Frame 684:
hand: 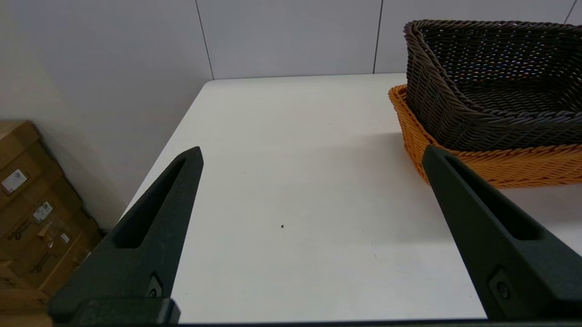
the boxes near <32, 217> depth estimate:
86.9cm.
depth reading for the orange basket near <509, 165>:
33.7cm.
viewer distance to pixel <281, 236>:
35.7cm.
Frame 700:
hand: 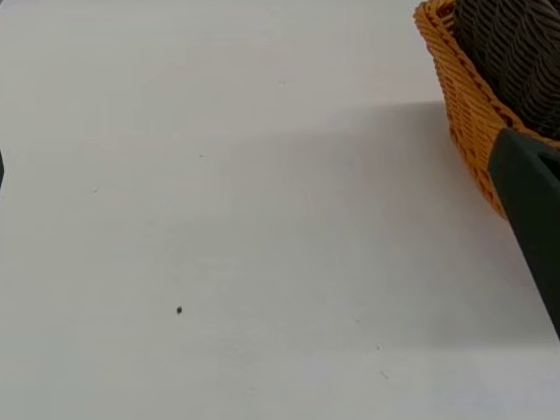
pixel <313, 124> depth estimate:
50.6cm.
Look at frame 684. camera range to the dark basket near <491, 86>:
50.5cm.
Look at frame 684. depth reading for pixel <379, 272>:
31.4cm.
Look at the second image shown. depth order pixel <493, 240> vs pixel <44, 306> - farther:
Pixel <493, 240>.
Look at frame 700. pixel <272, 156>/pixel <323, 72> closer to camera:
Pixel <272, 156>.
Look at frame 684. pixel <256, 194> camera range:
41.3cm.
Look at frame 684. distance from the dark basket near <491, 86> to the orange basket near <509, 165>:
23.6cm.
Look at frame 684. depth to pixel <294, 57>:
69.3cm.
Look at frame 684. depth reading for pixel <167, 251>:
8.3cm.
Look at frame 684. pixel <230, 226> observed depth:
37.0cm.
